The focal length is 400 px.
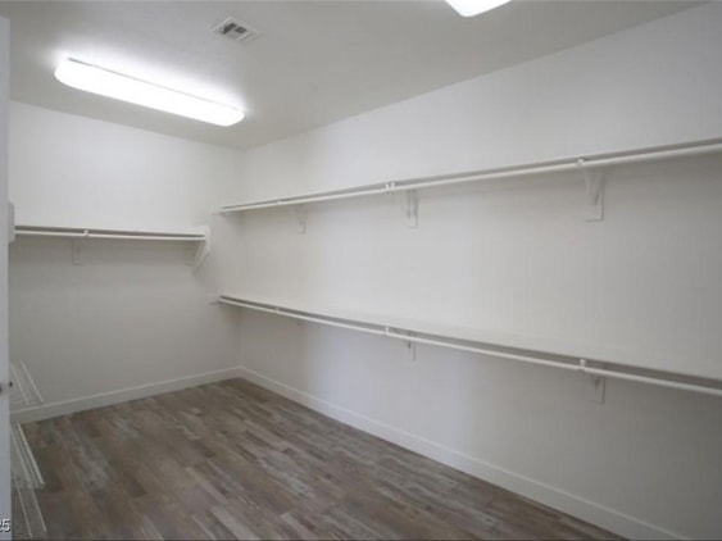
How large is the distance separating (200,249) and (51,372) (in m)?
1.54

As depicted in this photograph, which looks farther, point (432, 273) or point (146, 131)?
point (146, 131)

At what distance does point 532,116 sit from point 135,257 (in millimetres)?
3334

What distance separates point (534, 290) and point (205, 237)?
9.41 feet

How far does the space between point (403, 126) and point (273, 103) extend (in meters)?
0.95

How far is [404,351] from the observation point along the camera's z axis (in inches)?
113

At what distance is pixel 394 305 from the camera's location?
2884 mm

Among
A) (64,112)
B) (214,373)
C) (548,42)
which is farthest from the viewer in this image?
(214,373)

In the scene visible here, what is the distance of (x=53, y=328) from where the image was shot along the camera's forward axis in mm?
3103

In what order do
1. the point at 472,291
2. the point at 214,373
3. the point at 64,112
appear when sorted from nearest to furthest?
1. the point at 472,291
2. the point at 64,112
3. the point at 214,373

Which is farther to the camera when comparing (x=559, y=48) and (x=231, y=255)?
(x=231, y=255)

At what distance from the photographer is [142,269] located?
3.60 m

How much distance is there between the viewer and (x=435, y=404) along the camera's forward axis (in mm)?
2698

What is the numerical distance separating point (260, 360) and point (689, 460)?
3362 mm

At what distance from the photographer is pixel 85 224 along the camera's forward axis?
3.22 metres

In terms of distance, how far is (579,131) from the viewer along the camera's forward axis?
209cm

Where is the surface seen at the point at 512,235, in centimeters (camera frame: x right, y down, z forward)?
(86, -20, 232)

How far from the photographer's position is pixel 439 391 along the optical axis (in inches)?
105

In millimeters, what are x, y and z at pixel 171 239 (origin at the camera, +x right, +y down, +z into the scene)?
(-1723, -285, 3589)

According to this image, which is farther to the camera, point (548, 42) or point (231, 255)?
point (231, 255)

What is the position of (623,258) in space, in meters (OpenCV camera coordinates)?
(1.26, -0.06, 1.97)

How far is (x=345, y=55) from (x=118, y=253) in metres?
2.61

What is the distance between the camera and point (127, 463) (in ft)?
8.37
